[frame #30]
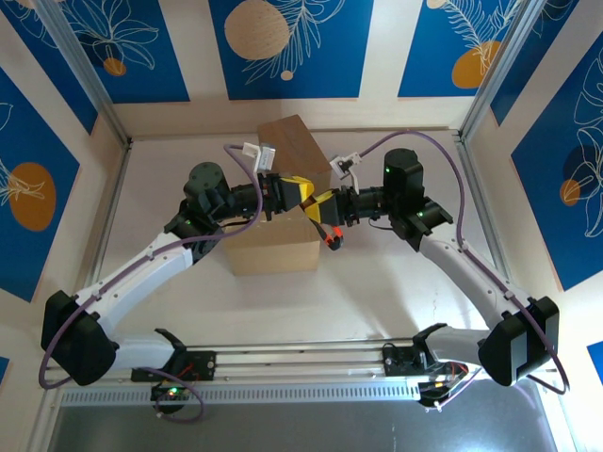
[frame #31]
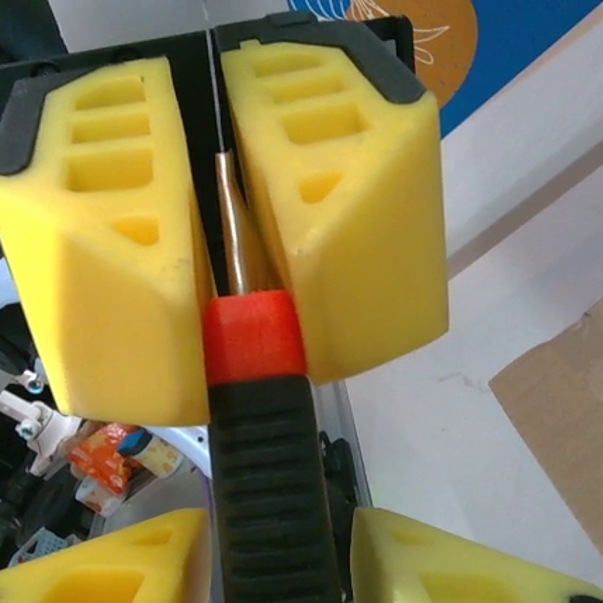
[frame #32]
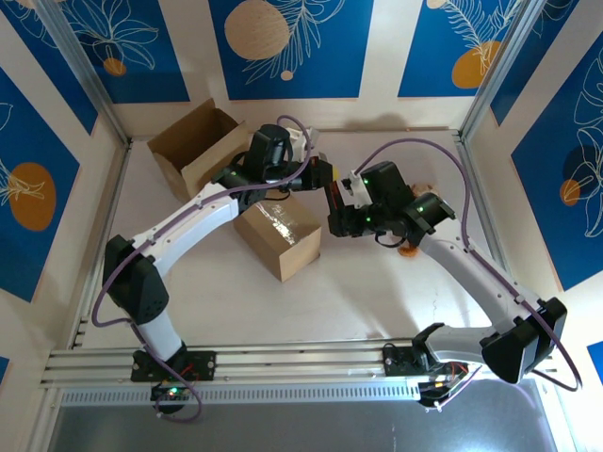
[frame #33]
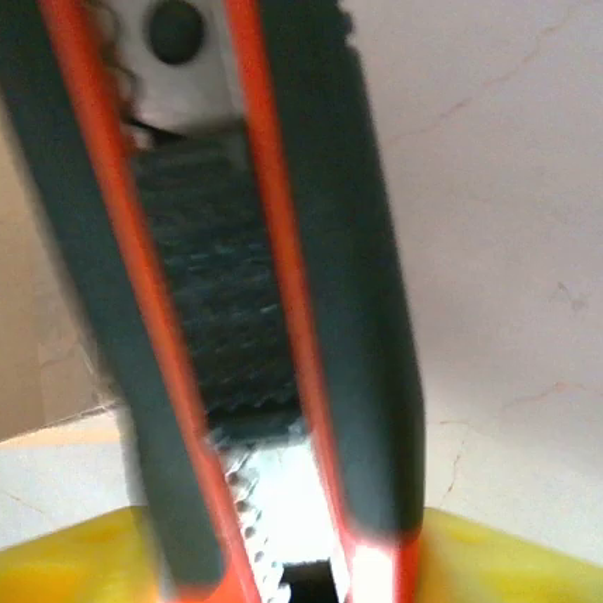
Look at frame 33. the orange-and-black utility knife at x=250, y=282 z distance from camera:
0.058m
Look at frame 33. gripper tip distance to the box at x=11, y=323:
0.147m
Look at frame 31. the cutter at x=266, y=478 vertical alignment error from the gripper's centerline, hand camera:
up 0.027m
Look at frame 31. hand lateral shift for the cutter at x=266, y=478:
left 0.002m
